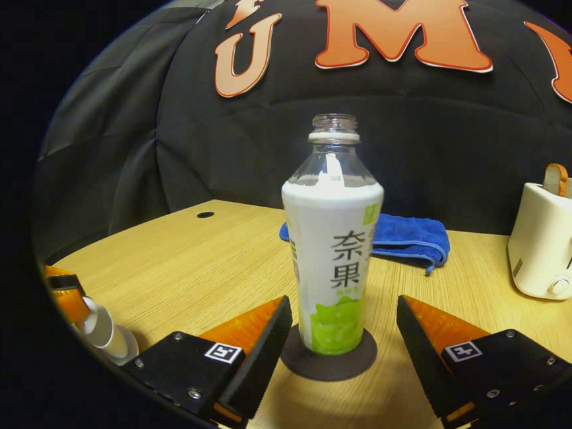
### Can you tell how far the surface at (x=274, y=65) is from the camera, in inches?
Relative to the camera, the surface at (x=274, y=65) sits at a depth of 15.0in.

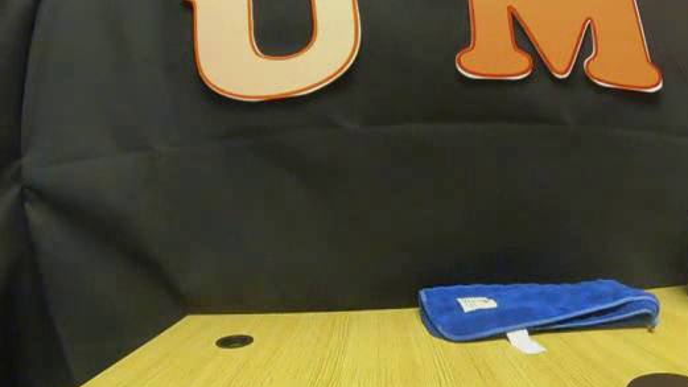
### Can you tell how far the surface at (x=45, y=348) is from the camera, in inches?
Relative to the camera, the surface at (x=45, y=348) sits at a depth of 21.9in.

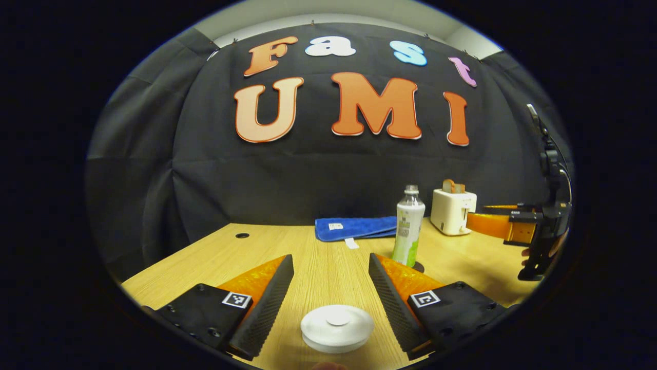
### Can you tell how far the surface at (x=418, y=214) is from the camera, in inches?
Relative to the camera, the surface at (x=418, y=214) sits at a depth of 10.5in.

